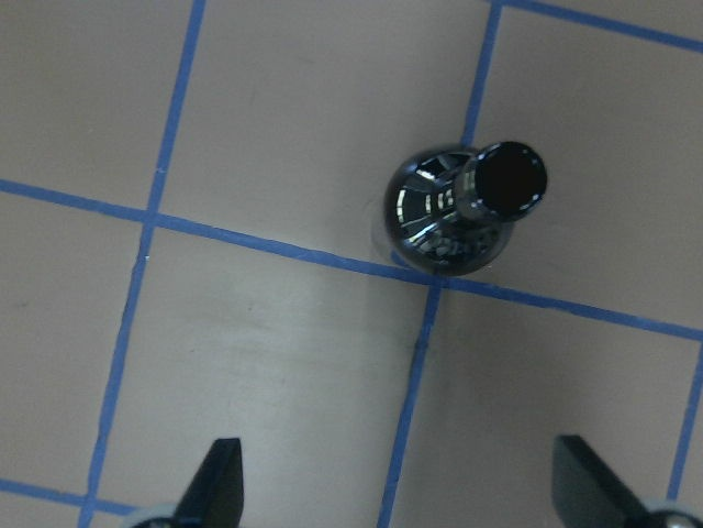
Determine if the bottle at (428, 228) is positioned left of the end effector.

No

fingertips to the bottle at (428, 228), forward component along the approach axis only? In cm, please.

10.0

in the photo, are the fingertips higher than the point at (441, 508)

Yes

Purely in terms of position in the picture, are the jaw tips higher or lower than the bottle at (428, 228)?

Lower

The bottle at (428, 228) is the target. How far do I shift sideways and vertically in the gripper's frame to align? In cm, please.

2.5 to the right, 6.6 up

